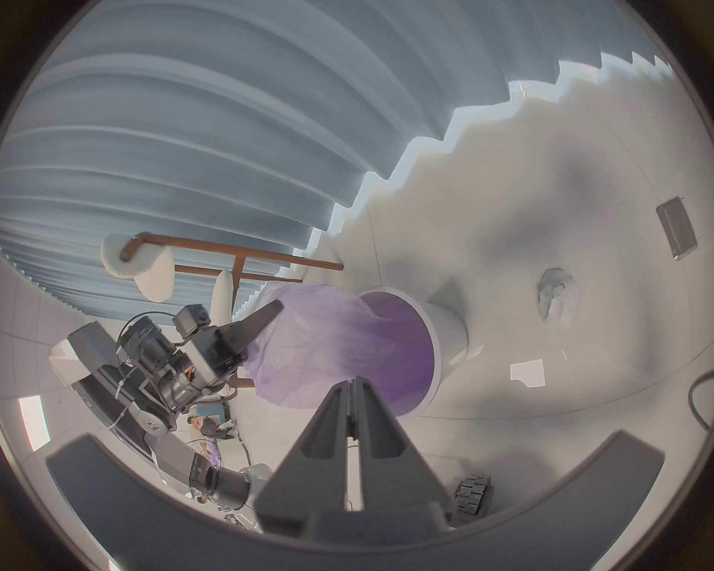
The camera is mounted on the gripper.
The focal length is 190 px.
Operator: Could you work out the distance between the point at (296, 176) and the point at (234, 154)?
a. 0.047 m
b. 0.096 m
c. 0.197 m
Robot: c. 0.197 m
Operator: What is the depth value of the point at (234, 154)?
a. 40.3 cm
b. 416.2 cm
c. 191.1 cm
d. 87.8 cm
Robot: a. 40.3 cm
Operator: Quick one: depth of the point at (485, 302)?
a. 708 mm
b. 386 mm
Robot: b. 386 mm
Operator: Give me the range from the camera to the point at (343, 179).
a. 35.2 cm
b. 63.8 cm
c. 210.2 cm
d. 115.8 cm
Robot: b. 63.8 cm
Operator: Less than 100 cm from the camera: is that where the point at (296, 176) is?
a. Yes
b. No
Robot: a. Yes
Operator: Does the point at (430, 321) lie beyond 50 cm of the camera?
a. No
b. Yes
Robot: a. No
